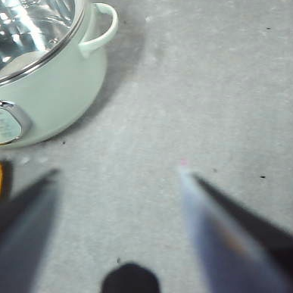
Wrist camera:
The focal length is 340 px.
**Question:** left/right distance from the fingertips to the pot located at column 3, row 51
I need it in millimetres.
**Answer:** 176 millimeters left

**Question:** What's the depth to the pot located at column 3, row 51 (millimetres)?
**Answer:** approx. 492 millimeters

